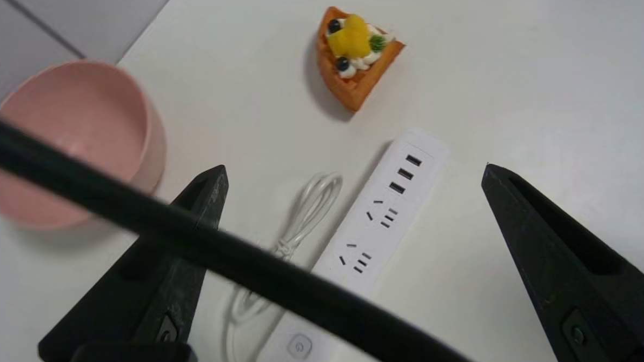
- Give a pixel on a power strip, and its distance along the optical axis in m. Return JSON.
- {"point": [368, 232], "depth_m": 0.284}
